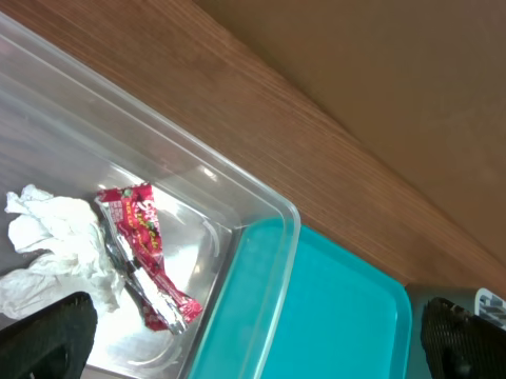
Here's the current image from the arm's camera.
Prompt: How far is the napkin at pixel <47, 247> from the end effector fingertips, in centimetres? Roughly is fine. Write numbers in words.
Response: Twenty-four centimetres

